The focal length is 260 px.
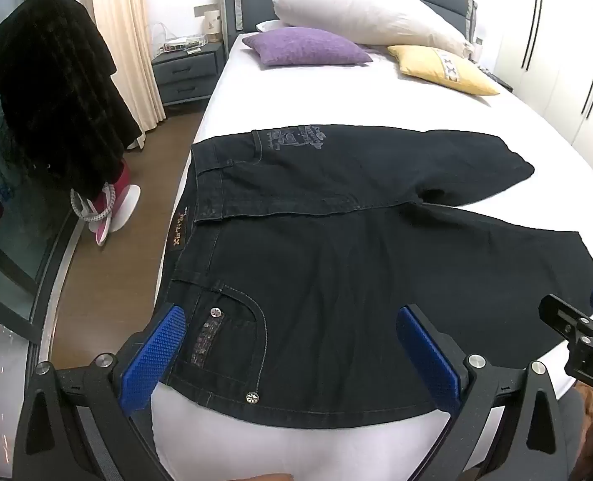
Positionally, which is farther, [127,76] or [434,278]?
[127,76]

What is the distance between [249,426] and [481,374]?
0.200 metres

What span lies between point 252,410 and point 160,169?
1.373 m

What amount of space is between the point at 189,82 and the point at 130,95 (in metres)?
0.420

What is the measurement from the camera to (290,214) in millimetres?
307

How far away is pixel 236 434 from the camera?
0.177 metres

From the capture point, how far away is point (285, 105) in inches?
22.00

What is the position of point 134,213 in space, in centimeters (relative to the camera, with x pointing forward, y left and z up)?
(105.4, 77.3, 12.8)

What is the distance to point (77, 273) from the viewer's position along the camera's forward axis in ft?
2.769

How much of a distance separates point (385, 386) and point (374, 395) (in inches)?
0.52

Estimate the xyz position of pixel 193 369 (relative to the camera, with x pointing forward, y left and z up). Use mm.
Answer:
(199, 92, -117)

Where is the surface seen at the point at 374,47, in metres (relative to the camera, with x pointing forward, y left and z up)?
(1.042, -0.419, 1.021)

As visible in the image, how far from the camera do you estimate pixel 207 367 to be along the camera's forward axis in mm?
201

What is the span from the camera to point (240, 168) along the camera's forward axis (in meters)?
0.356

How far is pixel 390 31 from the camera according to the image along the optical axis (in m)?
0.875

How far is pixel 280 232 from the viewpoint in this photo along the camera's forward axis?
0.291 m

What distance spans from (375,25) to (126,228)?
152.7 cm

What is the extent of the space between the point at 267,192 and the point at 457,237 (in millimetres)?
260

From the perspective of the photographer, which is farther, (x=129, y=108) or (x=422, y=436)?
(x=129, y=108)

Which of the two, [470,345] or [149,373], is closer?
[149,373]

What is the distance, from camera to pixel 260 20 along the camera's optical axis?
1.337m

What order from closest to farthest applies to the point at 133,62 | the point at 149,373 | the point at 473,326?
the point at 149,373
the point at 473,326
the point at 133,62

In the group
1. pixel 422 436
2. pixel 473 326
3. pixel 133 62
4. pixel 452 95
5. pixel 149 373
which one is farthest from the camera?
pixel 133 62
